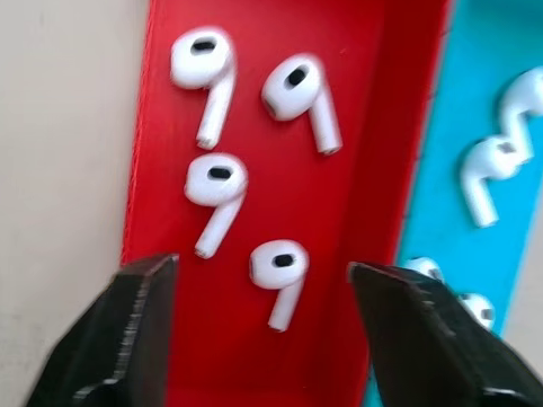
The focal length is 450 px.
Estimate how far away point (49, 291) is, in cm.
14.0
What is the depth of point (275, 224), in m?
0.147
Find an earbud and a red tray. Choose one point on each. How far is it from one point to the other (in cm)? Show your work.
Earbud: at (296, 88), depth ≈ 12.7 cm
Red tray: at (254, 388), depth ≈ 15.7 cm
Difference in the image plane ≈ 9.6 cm
Depth difference = 15.7 - 12.7 = 3.0 cm
Distance = √(difference in the image plane² + depth difference²) = √(9.6² + 3.0²) = 10.1 cm
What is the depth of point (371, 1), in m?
0.137
